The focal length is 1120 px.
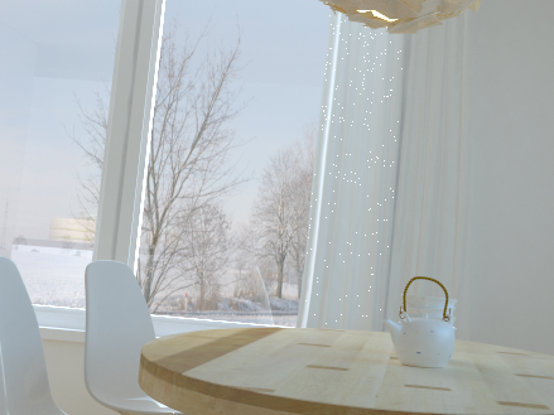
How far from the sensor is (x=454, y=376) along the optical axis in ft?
8.22

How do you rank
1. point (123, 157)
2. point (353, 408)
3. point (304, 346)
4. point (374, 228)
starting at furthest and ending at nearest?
point (123, 157), point (374, 228), point (304, 346), point (353, 408)

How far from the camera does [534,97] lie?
5.18m

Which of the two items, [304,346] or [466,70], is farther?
[466,70]

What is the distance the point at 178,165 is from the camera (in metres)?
5.47

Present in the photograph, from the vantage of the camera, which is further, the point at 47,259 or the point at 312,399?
the point at 47,259

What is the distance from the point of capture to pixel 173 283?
5.44 metres

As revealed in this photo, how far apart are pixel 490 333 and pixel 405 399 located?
128 inches

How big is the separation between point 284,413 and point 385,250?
3259 millimetres

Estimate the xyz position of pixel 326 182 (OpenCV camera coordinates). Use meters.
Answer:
(0.23, -0.12, 5.20)

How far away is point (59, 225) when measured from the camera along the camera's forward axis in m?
5.53

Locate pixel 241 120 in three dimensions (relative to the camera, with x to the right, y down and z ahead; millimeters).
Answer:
(-172, -425, 5446)

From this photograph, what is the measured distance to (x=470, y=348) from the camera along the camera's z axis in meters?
3.48

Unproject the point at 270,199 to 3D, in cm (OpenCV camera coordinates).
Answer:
(-3, -4, 541)

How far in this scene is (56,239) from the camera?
552cm

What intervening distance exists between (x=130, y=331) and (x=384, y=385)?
1.76 m

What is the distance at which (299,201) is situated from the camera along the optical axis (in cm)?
539

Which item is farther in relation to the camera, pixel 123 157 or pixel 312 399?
pixel 123 157

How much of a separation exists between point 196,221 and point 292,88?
790mm

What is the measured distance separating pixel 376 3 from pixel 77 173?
2956mm

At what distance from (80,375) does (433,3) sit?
3.13 m

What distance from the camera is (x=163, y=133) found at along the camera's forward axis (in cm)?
549

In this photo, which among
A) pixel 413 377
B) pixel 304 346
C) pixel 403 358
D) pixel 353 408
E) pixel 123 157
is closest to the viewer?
pixel 353 408
